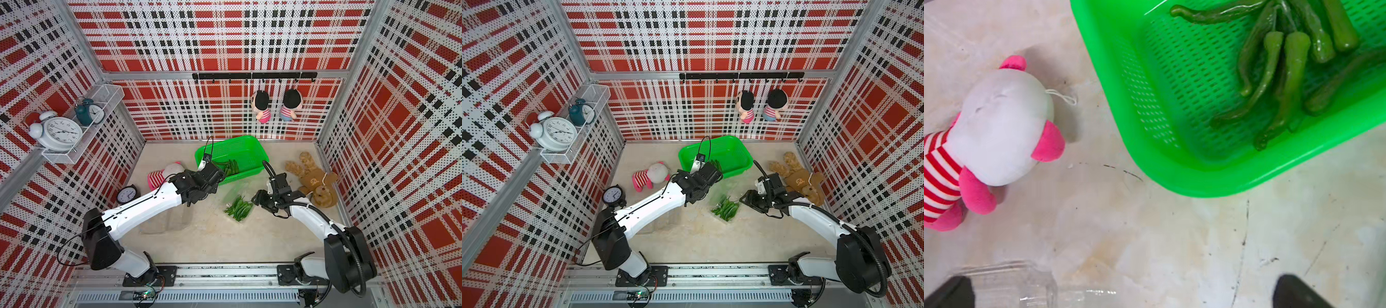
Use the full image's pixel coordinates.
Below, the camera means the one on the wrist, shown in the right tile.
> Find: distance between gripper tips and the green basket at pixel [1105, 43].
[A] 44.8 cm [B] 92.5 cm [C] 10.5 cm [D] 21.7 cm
D
